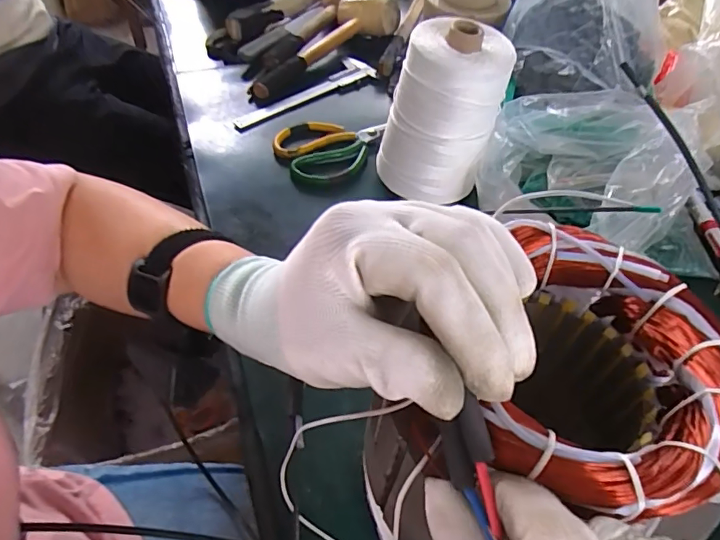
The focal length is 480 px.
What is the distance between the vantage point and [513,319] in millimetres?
173

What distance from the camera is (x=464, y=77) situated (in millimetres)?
419

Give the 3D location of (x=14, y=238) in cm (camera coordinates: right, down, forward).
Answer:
(-21.0, -1.9, 28.6)

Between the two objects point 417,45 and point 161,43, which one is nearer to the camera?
point 417,45

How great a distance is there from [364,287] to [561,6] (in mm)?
608

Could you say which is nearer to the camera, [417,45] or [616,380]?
[616,380]

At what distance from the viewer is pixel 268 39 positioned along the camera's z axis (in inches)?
28.02

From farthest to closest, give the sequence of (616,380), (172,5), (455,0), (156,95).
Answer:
(172,5) → (156,95) → (455,0) → (616,380)

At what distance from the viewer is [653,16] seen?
1.916ft

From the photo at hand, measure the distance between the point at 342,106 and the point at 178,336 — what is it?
462mm

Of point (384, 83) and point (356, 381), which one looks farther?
point (384, 83)

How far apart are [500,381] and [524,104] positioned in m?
0.428

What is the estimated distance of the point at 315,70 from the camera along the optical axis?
684 mm

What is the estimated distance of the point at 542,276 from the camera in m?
0.250

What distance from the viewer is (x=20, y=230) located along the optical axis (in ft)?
0.946

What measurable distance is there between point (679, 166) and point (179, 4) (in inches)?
46.49

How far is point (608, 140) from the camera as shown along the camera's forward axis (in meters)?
0.493

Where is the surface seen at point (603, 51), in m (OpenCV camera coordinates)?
(0.255, -0.230, 0.510)

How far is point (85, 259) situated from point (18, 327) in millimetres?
495

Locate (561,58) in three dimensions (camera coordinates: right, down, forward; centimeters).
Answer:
(22.6, -23.8, 54.4)

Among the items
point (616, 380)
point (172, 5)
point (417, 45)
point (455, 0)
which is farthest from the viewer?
point (172, 5)

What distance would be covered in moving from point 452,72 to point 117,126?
713mm

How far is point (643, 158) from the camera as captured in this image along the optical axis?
0.446 m
